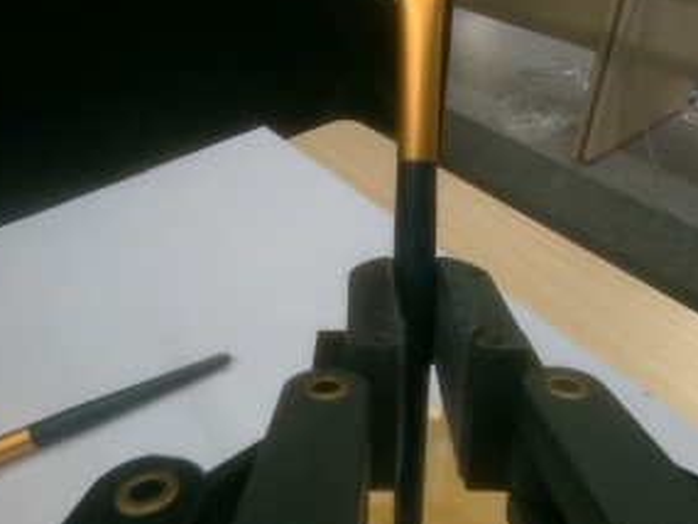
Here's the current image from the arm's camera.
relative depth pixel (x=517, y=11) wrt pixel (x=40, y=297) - 125.1 cm
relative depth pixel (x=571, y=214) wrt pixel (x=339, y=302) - 127.2 cm
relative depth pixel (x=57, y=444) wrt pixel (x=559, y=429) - 21.4 cm
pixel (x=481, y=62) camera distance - 217.3 cm
